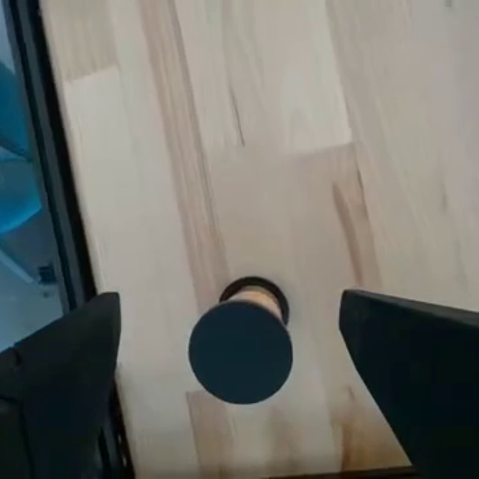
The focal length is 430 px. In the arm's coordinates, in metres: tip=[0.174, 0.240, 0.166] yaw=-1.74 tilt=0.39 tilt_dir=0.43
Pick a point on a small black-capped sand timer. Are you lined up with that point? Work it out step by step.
Small black-capped sand timer: pixel (240, 349)
Spot straight below the gripper: (275, 257)
Error right in the image ≈ -0.010 m
Error up in the image ≈ -0.033 m
Image right, in the arm's axes = (cos(yaw), sin(yaw)) = (cos(-1.74), sin(-1.74)) = (-0.168, -0.986)
Image up, in the arm's axes = (-sin(yaw), cos(yaw)) = (0.986, -0.168)
Move = error right * image right + error up * image up = -0.010 * (-0.168, -0.986) + (-0.033) * (0.986, -0.168) = (-0.031, 0.015) m
Target = tip + move = (0.174, 0.240) + (-0.031, 0.015) = (0.143, 0.255) m
Length of the move = sqrt((-0.031)^2 + 0.015^2) = 0.034 m
Lined up (within 0.02 m)? 0.034 >= 0.02, so no
